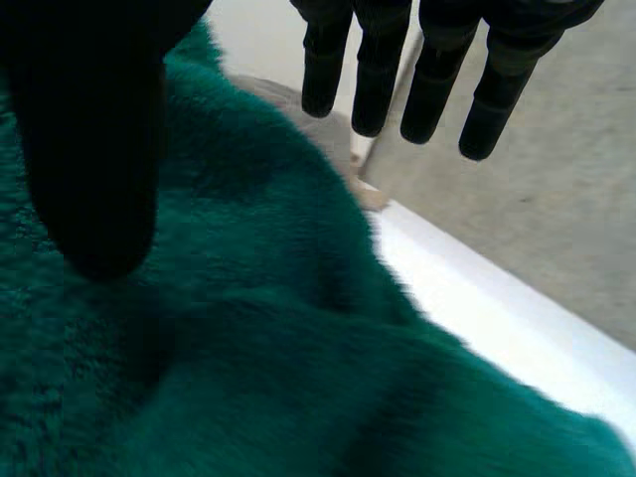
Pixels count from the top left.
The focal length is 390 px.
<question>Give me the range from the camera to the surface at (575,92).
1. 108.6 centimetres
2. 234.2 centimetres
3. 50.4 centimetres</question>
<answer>3</answer>
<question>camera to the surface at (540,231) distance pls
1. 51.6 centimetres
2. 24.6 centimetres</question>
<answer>1</answer>
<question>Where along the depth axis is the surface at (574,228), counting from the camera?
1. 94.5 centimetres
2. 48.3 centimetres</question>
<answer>2</answer>
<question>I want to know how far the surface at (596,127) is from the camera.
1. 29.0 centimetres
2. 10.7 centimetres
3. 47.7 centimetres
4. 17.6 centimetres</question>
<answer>3</answer>
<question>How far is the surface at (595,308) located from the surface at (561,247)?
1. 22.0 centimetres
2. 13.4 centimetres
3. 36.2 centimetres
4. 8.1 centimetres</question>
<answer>4</answer>
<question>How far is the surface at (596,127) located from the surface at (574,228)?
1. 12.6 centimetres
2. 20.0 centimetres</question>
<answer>1</answer>
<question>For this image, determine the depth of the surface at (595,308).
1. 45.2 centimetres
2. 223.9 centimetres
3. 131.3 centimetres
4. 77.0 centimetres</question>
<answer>1</answer>
